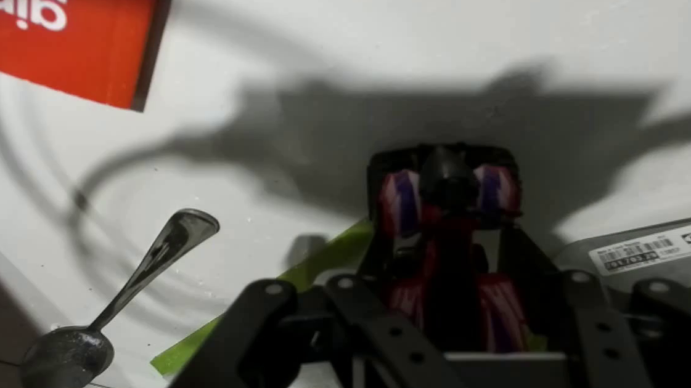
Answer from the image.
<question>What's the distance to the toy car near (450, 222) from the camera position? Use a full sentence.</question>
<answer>From the viewpoint of this photo, the toy car near (450, 222) is 14.4 cm away.</answer>
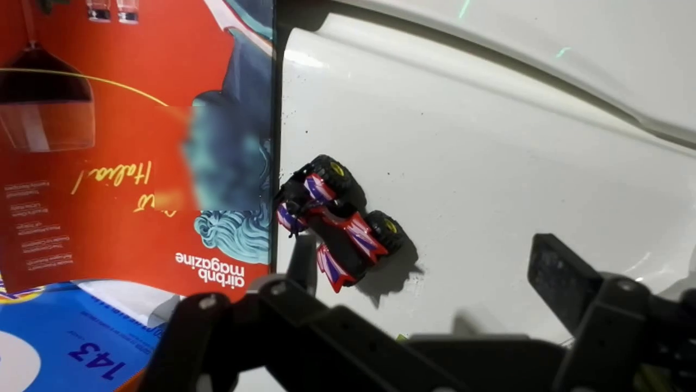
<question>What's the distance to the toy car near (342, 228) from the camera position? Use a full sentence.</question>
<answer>From the viewpoint of this photo, the toy car near (342, 228) is 24.6 cm away.</answer>
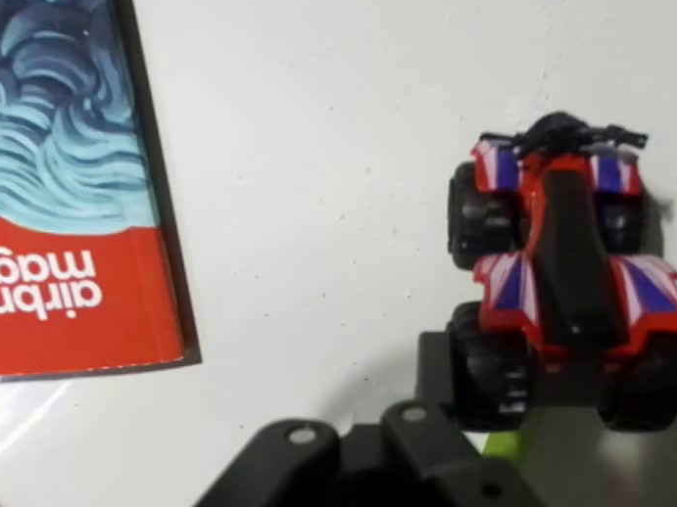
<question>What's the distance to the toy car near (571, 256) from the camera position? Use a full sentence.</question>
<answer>From the viewpoint of this photo, the toy car near (571, 256) is 14.8 cm away.</answer>
